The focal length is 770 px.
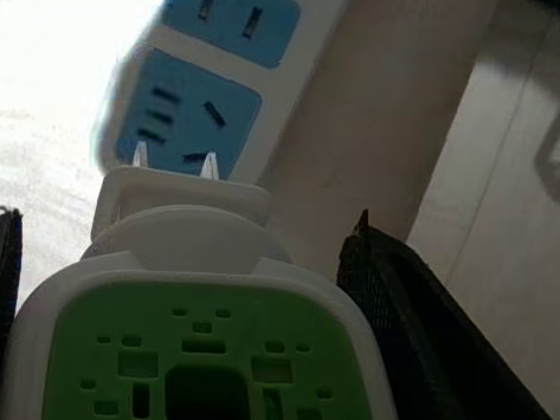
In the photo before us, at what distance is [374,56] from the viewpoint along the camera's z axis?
0.241 metres

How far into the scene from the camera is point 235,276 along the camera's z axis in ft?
0.320

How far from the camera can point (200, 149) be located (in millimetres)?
220

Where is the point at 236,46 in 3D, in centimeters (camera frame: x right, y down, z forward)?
(-1.2, -4.3, 20.9)

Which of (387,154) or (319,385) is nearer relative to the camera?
(319,385)

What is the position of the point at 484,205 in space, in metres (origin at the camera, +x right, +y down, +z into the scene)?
(0.248, -0.003, 1.039)

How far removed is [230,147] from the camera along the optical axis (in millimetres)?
220

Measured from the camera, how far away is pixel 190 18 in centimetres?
20.7

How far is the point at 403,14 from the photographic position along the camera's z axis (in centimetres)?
23.6

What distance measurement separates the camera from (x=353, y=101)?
0.805 ft

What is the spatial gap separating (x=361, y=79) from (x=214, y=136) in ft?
0.168

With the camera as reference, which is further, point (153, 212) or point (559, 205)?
point (559, 205)

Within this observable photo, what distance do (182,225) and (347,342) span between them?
30 millimetres

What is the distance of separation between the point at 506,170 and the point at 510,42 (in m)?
0.156

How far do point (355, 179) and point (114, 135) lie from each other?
79 millimetres

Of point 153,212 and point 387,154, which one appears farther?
point 387,154

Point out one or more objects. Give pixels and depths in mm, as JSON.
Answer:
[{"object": "power strip", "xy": [229, 14], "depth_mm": 206}]

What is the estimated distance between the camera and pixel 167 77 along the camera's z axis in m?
0.213
